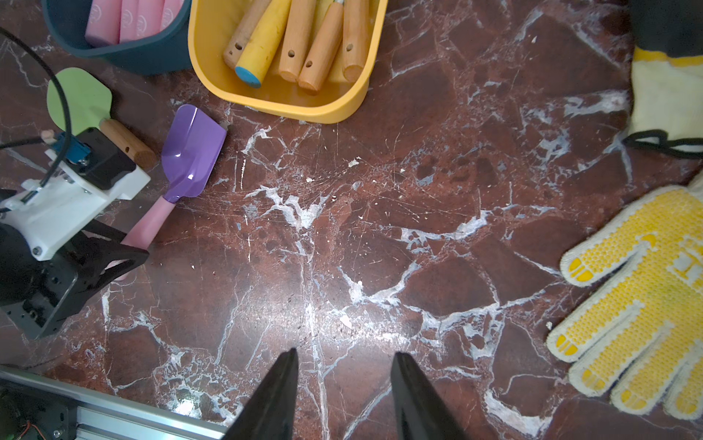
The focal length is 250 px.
- Suppose the picture is drawn on a screen starting at its bottom row. Which shows up first, the yellow glove or the purple shovel?
- The yellow glove.
- Would a small leftward step of the gripper, as seen by the wrist camera, shrink its side-to-side gap to the purple shovel?
- Yes.
- In standard image coordinates, where y grows downward, which of the yellow glove or the purple shovel has the larger y value?
- The yellow glove.
- To stack the yellow glove on top of the purple shovel, which way across the picture must the yellow glove be moved, left or right?
- Left.
